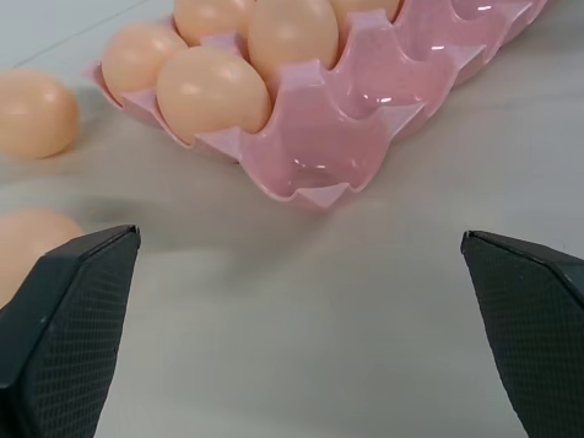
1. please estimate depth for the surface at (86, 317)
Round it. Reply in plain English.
Somewhere near 7cm.
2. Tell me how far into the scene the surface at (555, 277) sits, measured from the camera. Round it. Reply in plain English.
7cm.
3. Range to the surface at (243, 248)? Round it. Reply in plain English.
Approximately 18cm.
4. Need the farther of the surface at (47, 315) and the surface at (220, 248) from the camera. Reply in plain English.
The surface at (220, 248), I'd say.
